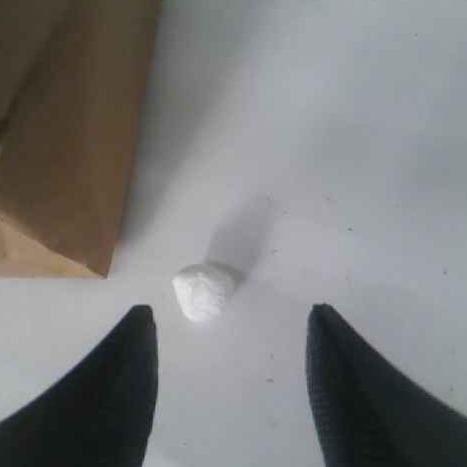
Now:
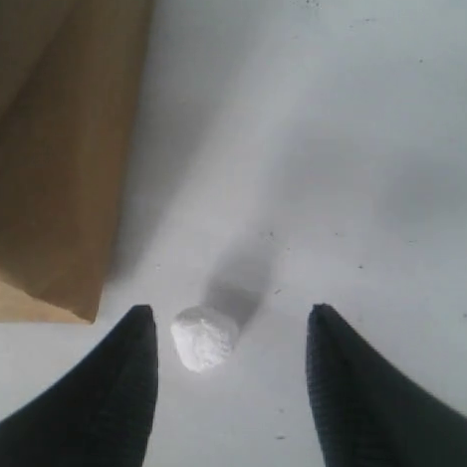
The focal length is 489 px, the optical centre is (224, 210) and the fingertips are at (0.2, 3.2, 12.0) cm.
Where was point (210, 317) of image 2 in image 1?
[208, 271]
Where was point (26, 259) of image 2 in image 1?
[43, 215]
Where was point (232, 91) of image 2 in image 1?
[235, 72]
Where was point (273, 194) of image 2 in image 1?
[272, 165]
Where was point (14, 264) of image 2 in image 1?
[32, 218]
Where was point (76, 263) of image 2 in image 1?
[87, 222]
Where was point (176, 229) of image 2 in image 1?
[182, 196]
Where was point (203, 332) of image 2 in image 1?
[201, 283]
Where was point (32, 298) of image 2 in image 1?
[49, 250]
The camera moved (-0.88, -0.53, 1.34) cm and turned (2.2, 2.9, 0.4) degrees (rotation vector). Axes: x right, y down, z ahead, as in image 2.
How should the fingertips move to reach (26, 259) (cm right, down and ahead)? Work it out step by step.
Match in image 1: (43, 215)
Lens distortion: small
Without the rotation = (43, 215) rotated by (-2.2, -2.9, -0.4) degrees = (14, 235)
Parallax in y = 235 − 259 = -24 px
Pixels from centre = 235 − 210 = 25 px
Depth = (focal length × move down − pixels from centre × move ahead) / parallax = (489 × (-0.53) − 25 × 1.34) / (-24) = (-259.17 − 33.5) / (-24) = -292.67 / (-24) = 12.2 cm
Right of the camera = (x − centre x) × depth / focal length = (26 − 224) × 12.2 / 489 = -4.9 cm
Down from the camera = (y − centre y) × depth / focal length = (259 − 210) × 12.2 / 489 = 1.2 cm
From the fingertips = (right, down, depth) − fingertips = (-4.9, 1.2, 12.2) − (0.2, 3.2, 12.0) = (-5.1, -2.0, 0.2) cm
Between the fingers? no
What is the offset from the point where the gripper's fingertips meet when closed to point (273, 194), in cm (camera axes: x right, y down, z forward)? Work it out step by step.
Match in image 1: (272, 165)
Lens distortion: small
Without the rotation = (272, 165) rotated by (-2.2, -2.9, -0.4) degrees = (247, 184)
Parallax in x = 247 − 273 = -26 px
Pixels from centre = 247 − 224 = 23 px
Depth = (focal length × move right − pixels from centre × move ahead) / parallax = (489 × (-0.88) − 23 × 1.34) / (-26) = (-430.32 − 30.82) / (-26) = -461.14 / (-26) = 17.7 cm
Right of the camera = (x − centre x) × depth / focal length = (273 − 224) × 17.7 / 489 = 1.8 cm
Down from the camera = (y − centre y) × depth / focal length = (194 − 210) × 17.7 / 489 = -0.6 cm
From the fingertips = (right, down, depth) − fingertips = (1.8, -0.6, 17.7) − (0.2, 3.2, 12.0) = (1.6, -3.8, 5.7) cm
Between the fingers? no
